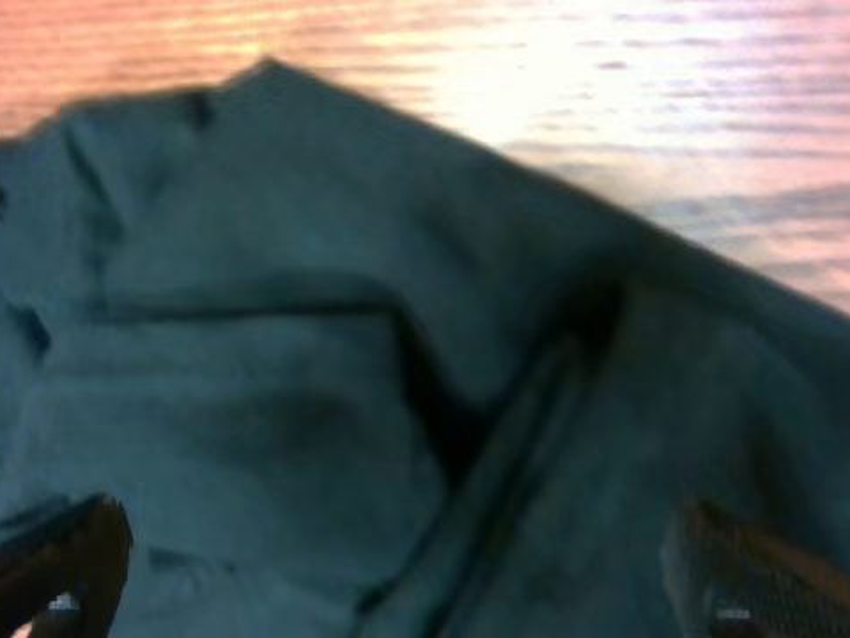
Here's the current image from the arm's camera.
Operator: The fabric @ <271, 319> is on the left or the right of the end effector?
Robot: left
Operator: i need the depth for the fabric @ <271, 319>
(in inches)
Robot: 5.6 in
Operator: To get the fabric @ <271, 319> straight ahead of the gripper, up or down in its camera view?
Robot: up
